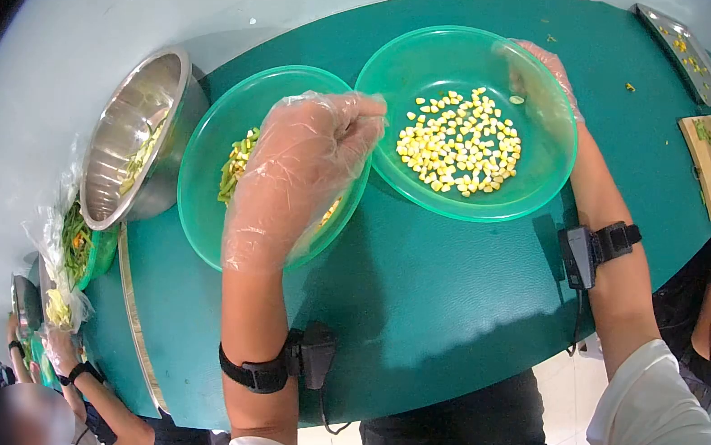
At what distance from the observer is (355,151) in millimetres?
194

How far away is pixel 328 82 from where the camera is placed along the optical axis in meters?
0.272

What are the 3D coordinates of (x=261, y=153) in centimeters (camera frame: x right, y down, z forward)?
(-6.1, -4.5, 16.9)

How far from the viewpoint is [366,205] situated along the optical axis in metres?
0.314

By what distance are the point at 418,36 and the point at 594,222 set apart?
0.294 meters

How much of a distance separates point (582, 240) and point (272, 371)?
0.326m

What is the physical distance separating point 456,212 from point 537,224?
5.20 inches

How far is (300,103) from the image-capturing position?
166 mm

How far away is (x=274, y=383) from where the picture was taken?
7.83 inches

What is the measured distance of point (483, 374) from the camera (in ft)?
0.859

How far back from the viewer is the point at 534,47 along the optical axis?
0.788 ft

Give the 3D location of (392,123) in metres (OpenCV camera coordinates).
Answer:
(0.042, -0.117, 0.311)

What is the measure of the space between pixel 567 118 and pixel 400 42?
0.205m

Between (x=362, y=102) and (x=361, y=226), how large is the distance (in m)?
0.150

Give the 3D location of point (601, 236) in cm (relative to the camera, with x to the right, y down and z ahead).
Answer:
(26.8, 0.8, 21.4)

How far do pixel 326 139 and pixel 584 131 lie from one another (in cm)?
29.5

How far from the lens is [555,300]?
25.9 centimetres

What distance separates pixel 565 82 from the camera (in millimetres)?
226
